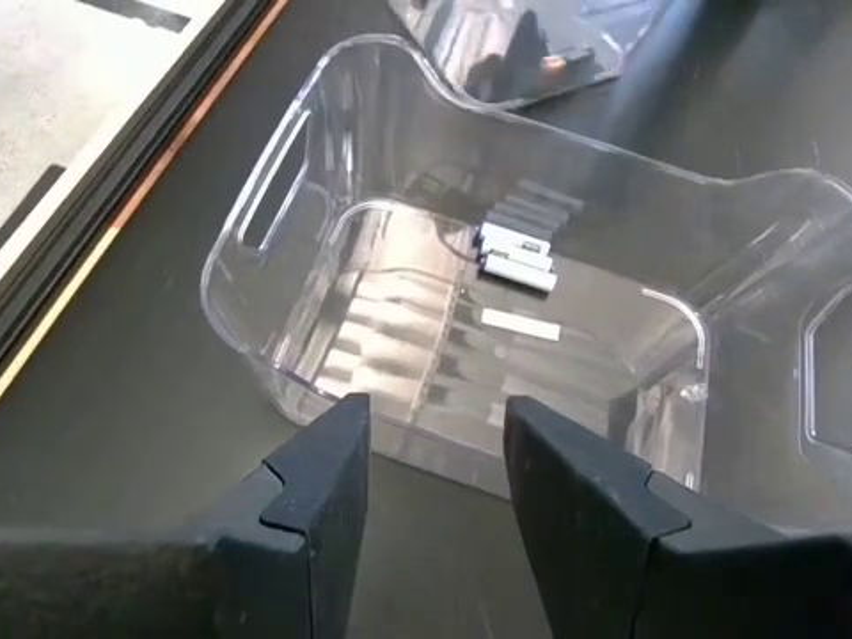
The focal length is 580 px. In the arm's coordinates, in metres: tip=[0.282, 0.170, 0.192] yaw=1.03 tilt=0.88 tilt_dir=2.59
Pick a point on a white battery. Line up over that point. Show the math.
White battery: at (536, 277)
Spot straight below the gripper: (403, 565)
Error right in the picture ≈ 0.078 m
Error up in the picture ≈ 0.153 m
Picture right, in the arm's axes = (cos(yaw), sin(yaw)) = (cos(1.03), sin(1.03)) = (0.515, 0.857)
Picture up, in the arm's axes = (-sin(yaw), cos(yaw)) = (-0.857, 0.515)
Move = error right × picture right + error up × picture up = 0.078 × (0.515, 0.857) + 0.153 × (-0.857, 0.515) = (-0.091, 0.146) m
Target = tip + move = (0.282, 0.170) + (-0.091, 0.146) = (0.191, 0.316) m
Distance to move = √((-0.091)² + 0.146²) = 0.172 m
Lined up before moving (within 0.02 m)? 0.172 ≥ 0.02, so no
